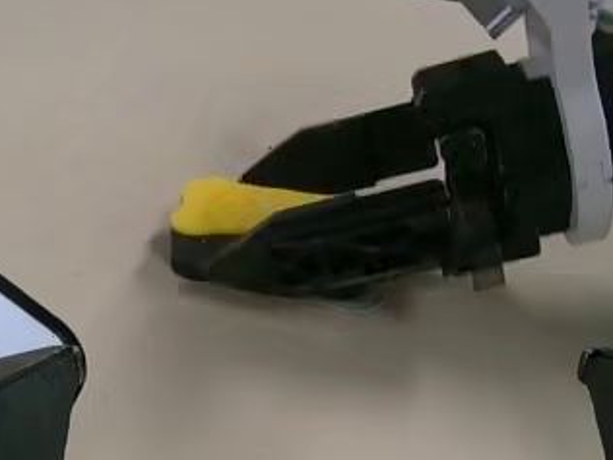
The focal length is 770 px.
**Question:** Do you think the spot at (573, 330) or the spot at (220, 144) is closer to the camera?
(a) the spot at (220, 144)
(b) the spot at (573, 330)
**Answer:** b

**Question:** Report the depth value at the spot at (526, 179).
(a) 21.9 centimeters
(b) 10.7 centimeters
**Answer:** a

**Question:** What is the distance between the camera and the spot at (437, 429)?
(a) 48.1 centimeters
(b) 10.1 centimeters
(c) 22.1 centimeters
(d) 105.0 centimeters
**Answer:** c

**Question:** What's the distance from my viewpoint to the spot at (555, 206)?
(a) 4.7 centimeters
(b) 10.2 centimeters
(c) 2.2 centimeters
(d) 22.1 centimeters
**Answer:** d

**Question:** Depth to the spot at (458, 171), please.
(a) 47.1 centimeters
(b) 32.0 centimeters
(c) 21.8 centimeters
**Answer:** c

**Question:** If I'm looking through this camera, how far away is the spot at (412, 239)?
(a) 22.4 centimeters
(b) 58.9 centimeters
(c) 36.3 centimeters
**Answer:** a

